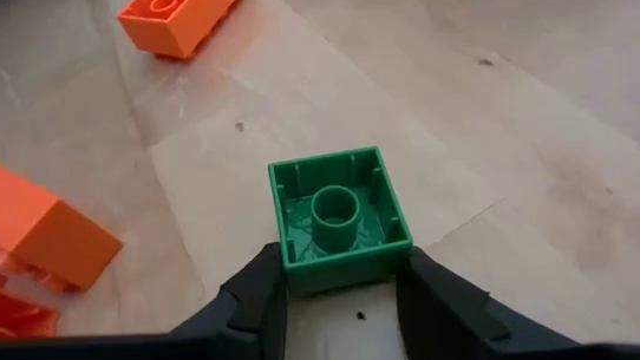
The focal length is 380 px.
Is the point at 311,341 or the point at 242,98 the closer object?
the point at 311,341

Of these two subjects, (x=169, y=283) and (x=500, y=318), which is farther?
(x=169, y=283)

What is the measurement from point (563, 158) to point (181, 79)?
6.05 inches

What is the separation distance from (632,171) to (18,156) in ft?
0.750

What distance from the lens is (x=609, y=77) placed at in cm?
13.2

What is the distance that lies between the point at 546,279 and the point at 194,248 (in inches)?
4.03

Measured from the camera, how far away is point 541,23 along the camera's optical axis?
0.501 feet

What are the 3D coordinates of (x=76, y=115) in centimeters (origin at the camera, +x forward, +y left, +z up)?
(17.3, 11.2, 3.0)

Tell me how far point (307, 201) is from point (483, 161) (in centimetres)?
5.8

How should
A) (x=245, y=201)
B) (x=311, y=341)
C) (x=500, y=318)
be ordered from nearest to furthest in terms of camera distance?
(x=500, y=318), (x=311, y=341), (x=245, y=201)

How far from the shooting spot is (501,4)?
0.164m

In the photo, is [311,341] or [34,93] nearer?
[311,341]

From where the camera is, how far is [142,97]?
171 mm

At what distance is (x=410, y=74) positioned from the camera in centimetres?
14.9

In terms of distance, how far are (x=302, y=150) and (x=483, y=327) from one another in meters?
0.090

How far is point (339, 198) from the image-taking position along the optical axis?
101mm

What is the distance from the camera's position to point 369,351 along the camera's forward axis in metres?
0.096

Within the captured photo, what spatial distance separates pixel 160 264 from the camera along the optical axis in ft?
0.397

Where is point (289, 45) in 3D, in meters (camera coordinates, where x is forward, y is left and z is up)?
(0.173, 0.014, 0.060)

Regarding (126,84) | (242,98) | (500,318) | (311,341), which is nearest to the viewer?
(500,318)

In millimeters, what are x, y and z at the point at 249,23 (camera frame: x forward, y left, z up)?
(189, 35, 77)

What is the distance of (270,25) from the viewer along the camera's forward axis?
0.185 metres

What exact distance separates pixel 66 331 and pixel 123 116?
0.301 ft
